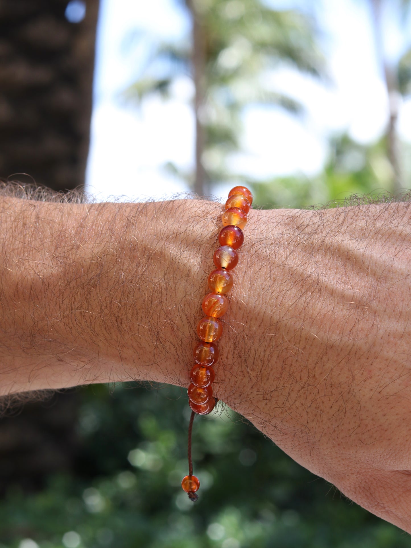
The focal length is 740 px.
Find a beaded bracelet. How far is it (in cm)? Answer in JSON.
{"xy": [212, 315], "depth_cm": 22.0}
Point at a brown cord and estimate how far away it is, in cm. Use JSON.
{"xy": [190, 460], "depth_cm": 23.6}
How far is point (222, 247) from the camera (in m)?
0.227
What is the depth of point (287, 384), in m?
0.217
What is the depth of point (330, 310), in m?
0.217
